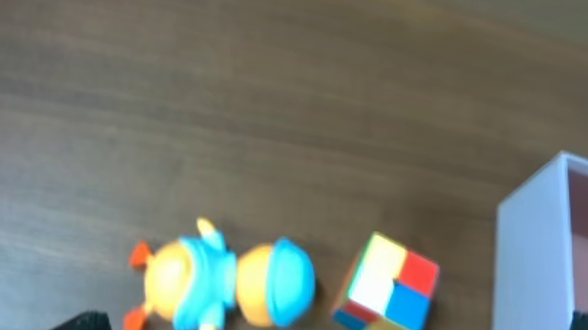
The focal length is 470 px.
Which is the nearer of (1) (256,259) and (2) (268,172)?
(1) (256,259)

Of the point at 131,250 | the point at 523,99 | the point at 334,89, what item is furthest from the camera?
the point at 523,99

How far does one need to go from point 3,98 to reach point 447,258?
0.37 m

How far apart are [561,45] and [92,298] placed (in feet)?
1.80

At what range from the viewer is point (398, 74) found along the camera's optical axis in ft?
1.53

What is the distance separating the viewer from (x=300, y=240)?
35.8 cm

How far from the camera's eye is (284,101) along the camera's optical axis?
0.43 meters

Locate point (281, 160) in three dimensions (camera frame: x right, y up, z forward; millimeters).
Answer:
(-9, 4, 394)

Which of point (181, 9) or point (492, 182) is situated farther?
point (181, 9)

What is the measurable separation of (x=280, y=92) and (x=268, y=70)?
2.7cm

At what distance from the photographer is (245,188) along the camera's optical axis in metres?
0.38

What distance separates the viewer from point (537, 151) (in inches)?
17.43

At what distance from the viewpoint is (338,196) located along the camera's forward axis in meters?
0.38

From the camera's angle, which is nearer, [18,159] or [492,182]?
[18,159]

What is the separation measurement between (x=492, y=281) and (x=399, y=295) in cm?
11.6

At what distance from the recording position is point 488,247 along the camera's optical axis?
14.92 inches

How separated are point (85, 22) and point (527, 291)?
1.400ft

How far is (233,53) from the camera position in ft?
1.47

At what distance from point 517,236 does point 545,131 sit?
164 millimetres

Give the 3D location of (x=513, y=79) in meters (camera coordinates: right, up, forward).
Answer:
(0.238, 0.093, 0.491)

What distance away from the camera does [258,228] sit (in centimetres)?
35.9

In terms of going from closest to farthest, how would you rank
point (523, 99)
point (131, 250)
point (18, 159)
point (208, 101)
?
point (131, 250)
point (18, 159)
point (208, 101)
point (523, 99)

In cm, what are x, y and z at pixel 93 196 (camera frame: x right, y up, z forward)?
(-14.2, -2.3, 35.4)
